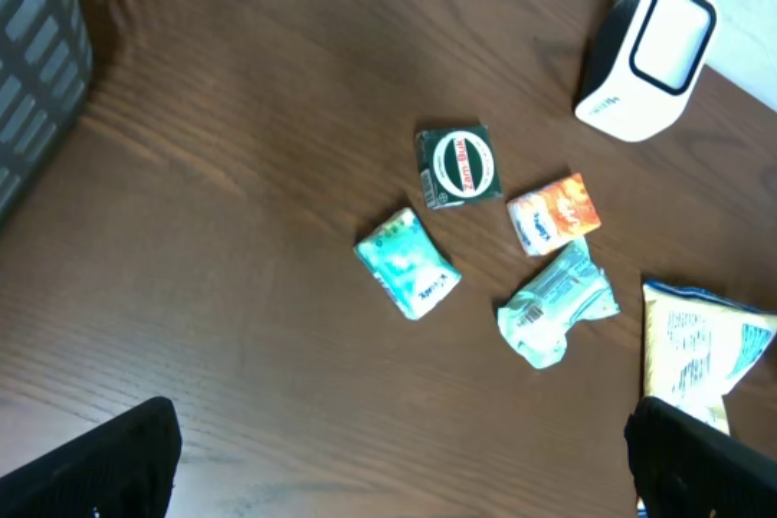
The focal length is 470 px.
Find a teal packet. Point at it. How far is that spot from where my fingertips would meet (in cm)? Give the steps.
Where the fingertips would meet: at (394, 425), depth ≈ 9.5 cm
Teal packet: at (416, 275), depth ≈ 36.0 cm
Ahead = object depth - fingertip depth = 36.0 - 9.5 = 26.5 cm
Right of the fingertips ≈ 1.5 cm
Down from the fingertips ≈ -2.2 cm
Distance = √(ahead² + right² + down²) = √(26.5² + 1.5² + (-2.2)²) = 26.6 cm
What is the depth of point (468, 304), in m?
0.41
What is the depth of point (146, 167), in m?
0.33
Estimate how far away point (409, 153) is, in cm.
40.1
